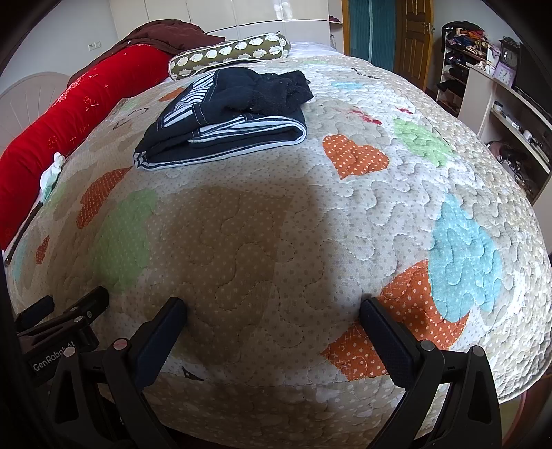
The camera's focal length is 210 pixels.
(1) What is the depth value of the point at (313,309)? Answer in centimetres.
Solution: around 10.0 centimetres
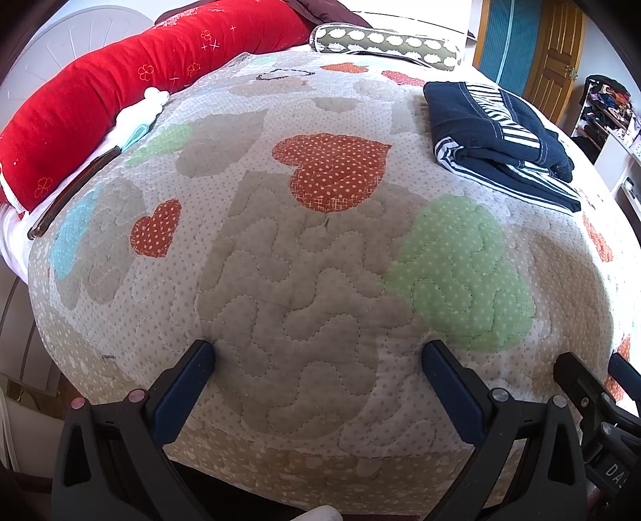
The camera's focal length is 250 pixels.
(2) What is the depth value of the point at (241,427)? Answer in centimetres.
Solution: around 9.2 centimetres
